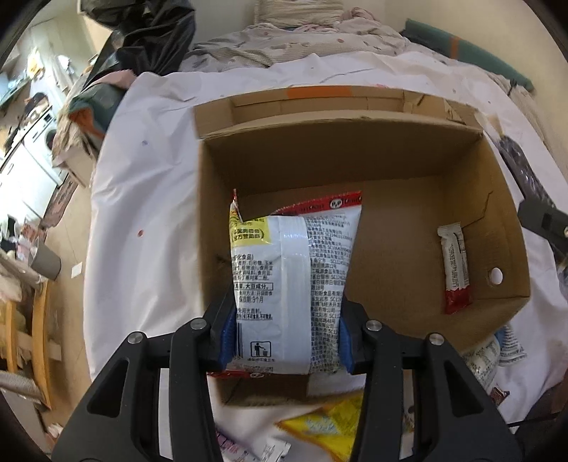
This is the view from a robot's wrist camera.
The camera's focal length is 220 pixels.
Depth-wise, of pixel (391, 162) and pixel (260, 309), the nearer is pixel (260, 309).
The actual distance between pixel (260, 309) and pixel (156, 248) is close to 9.0in.
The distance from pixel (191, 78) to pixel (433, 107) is 21.1in.
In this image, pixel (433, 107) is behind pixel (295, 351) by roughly 5.5in.
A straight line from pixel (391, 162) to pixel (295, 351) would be 8.0in long.
